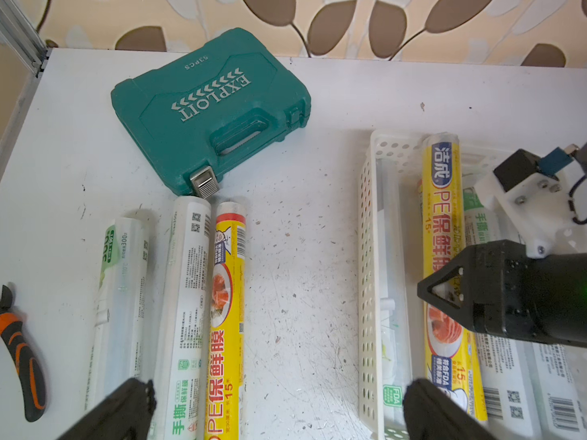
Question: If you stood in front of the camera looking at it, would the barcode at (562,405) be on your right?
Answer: No

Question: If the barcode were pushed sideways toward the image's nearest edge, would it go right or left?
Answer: Right

